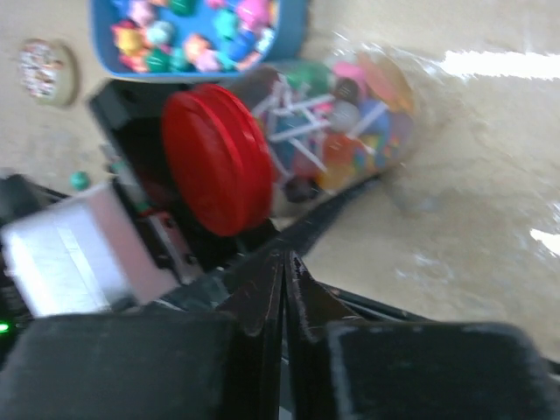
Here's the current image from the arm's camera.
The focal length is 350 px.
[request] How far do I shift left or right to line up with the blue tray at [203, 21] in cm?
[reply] Something like 6.7 cm to the left.
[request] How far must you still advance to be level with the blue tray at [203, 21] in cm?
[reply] Looks like 21.8 cm.
